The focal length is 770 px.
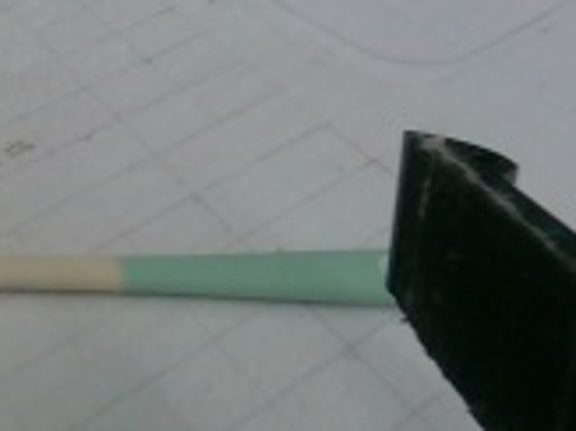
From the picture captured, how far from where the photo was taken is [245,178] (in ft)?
0.71

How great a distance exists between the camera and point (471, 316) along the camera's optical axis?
0.307 feet

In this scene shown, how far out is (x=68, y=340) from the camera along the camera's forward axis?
177mm

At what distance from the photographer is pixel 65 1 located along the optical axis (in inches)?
10.60

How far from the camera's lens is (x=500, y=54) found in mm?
261

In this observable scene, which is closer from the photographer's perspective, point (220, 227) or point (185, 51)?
point (220, 227)

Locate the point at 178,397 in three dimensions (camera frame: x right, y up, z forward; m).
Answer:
(-0.024, -0.040, 0.171)

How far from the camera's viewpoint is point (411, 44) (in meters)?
0.26

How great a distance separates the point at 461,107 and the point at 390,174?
3.7 cm

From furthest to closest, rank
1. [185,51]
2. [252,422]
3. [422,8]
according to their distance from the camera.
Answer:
[422,8] > [185,51] > [252,422]

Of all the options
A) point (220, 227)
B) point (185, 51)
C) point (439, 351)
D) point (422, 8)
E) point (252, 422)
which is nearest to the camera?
point (439, 351)

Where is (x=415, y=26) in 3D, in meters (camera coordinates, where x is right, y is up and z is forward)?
(0.041, 0.064, 0.270)

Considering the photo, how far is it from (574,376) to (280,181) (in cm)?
14.4

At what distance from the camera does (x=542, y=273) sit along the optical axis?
80 millimetres

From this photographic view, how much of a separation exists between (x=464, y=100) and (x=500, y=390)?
16.8 cm

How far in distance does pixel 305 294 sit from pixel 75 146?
82 millimetres

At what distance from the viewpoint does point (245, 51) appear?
0.26 metres

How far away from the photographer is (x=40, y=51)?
24.8 cm

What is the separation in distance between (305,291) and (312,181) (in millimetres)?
41

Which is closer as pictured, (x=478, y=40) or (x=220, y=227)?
(x=220, y=227)

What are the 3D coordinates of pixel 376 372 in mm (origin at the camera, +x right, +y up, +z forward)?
(18, -34, 181)

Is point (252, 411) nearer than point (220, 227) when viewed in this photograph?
Yes

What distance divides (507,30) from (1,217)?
0.17 m
